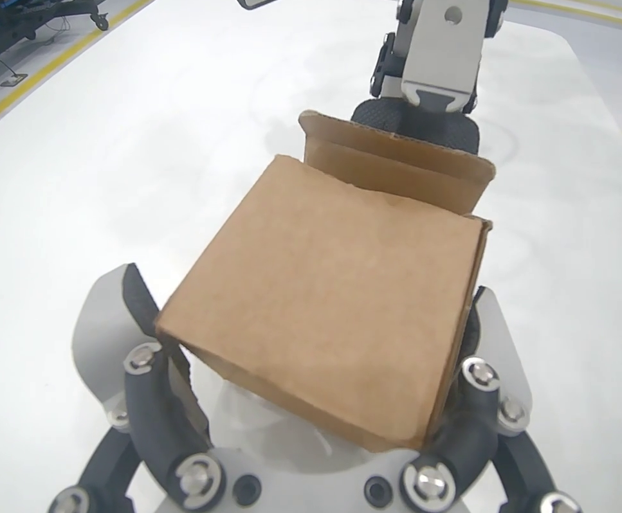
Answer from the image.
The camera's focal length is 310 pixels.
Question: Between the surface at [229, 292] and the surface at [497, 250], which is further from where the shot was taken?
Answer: surface at [497, 250]

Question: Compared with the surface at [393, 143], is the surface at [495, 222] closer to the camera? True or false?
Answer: False

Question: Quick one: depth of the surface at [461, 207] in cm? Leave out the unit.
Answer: 11.0

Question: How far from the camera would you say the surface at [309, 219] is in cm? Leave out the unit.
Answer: 11.3

